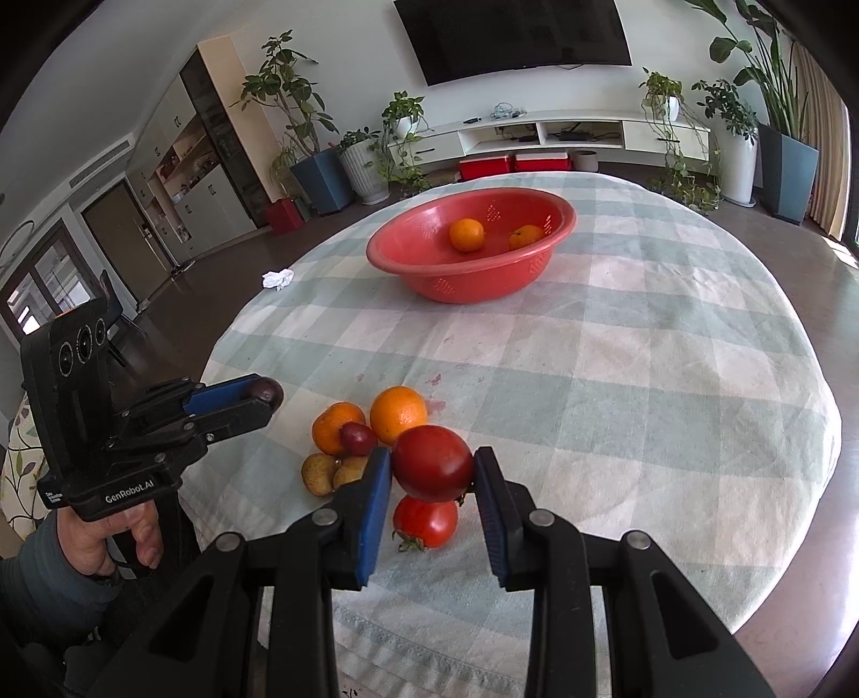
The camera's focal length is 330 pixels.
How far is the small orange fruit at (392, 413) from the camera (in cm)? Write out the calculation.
Real size ≈ 3.5 cm
Edge pixels: (371, 427), (421, 396)
Size in the image = √((421 − 371)² + (427 − 396)²) = 59 px
Depth = focal length × real size ÷ size in the image = 330 × 3.5 ÷ 59 = 19.6 cm
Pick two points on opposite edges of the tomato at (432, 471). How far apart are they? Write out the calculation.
Real size ≈ 2.8 cm
Edge pixels: (432, 425), (432, 501)
Size in the image = 501 − 425 = 76 px
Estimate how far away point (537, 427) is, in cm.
18.8
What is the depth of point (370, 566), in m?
0.074
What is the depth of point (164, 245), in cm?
391.1
